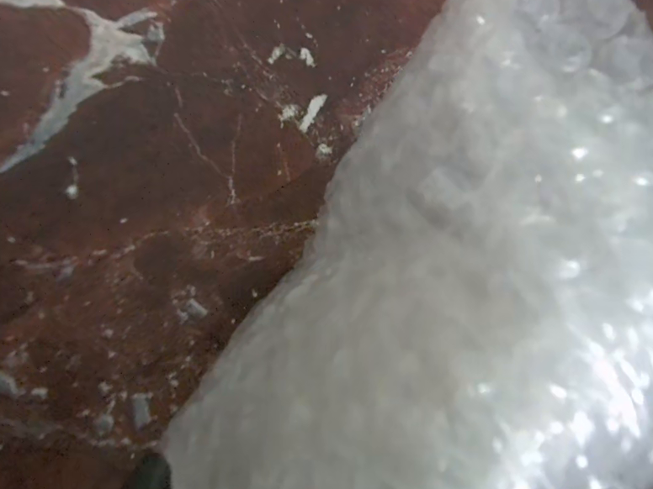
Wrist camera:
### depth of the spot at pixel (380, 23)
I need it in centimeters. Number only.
16.8

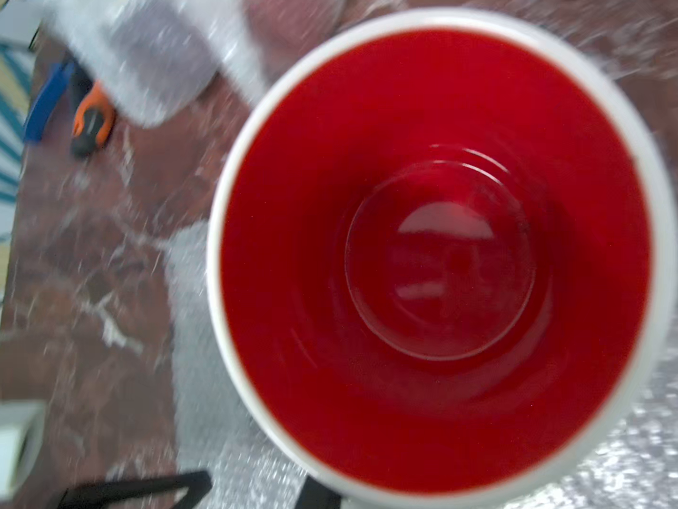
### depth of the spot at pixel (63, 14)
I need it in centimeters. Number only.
26.3

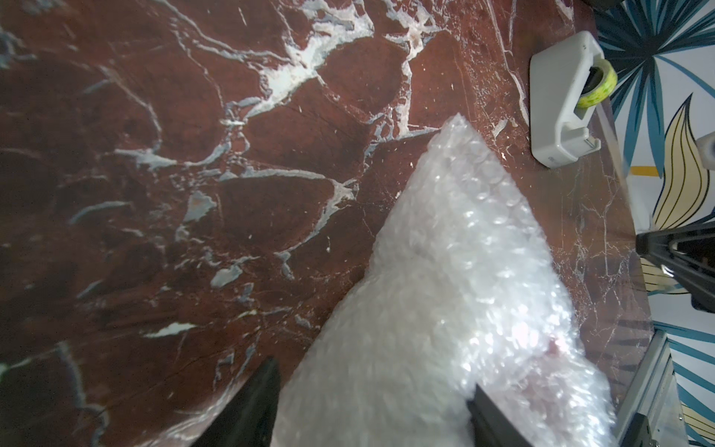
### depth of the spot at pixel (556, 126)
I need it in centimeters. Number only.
25.2

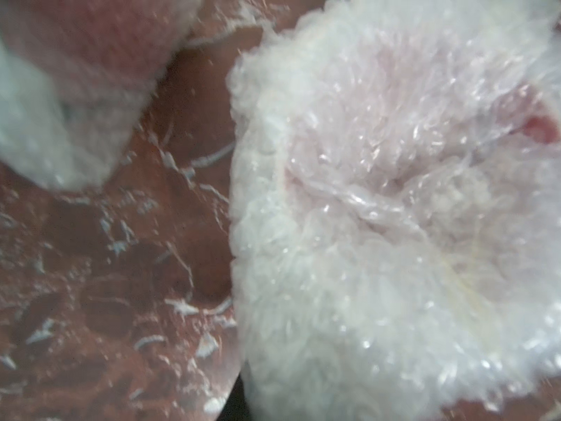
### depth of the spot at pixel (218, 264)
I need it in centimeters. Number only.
14.4

